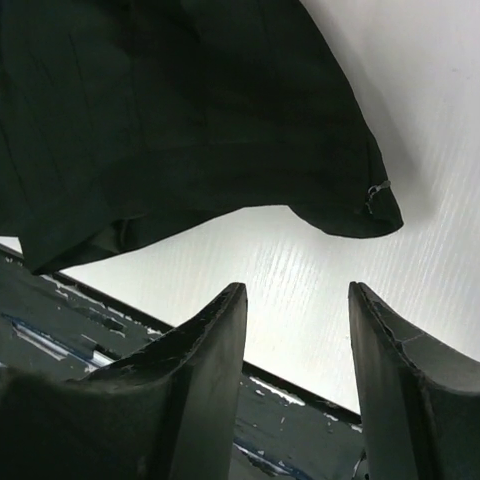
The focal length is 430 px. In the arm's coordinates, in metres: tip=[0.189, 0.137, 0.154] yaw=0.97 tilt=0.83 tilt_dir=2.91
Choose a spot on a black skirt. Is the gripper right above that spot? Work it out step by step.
Black skirt: at (133, 117)
Going straight down, the gripper lands at: (381, 240)
Gap right in the image ≈ -0.130 m
Gap up in the image ≈ 0.076 m
Image right, in the arm's axes = (cos(yaw), sin(yaw)) = (cos(0.97), sin(0.97)) = (0.565, 0.825)
Image up, in the arm's axes = (-sin(yaw), cos(yaw)) = (-0.825, 0.565)
Move = gap right × image right + gap up × image up = -0.130 × (0.565, 0.825) + 0.076 × (-0.825, 0.565) = (-0.136, -0.064) m
Goal = tip + move = (0.189, 0.137) + (-0.136, -0.064) = (0.053, 0.073) m
Length of the move = √((-0.136)² + (-0.064)²) = 0.150 m
Lined up (within 0.02 m)? 0.150 ≥ 0.02, so no
